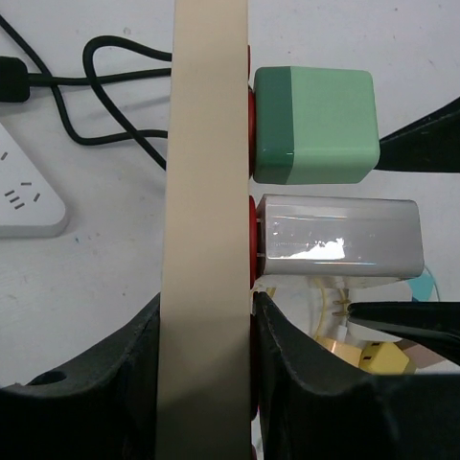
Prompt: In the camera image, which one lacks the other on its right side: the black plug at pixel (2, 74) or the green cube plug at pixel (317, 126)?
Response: the green cube plug

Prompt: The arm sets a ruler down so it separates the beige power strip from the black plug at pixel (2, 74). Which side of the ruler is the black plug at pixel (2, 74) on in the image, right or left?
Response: left

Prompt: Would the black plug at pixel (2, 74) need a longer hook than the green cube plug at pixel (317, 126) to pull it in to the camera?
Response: yes

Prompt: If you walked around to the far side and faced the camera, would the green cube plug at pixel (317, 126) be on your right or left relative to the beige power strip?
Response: left

